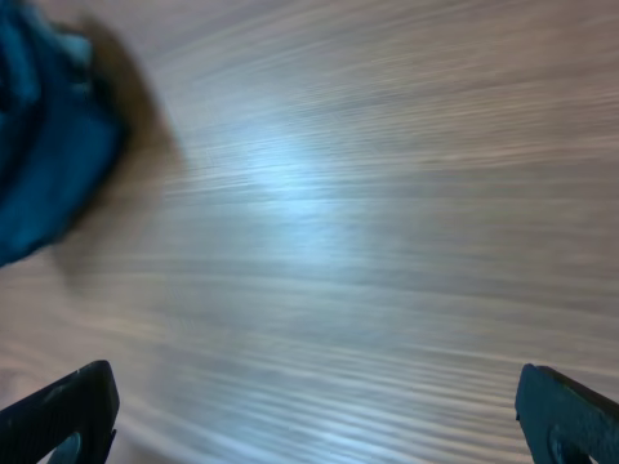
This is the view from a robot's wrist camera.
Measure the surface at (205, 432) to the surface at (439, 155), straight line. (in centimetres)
30.9 centimetres
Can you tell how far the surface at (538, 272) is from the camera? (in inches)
9.5 inches
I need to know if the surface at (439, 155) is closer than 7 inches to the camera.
no
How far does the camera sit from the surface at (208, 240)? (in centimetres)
38.6 centimetres
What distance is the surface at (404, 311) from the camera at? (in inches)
11.2 inches
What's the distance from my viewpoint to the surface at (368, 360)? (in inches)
11.7 inches
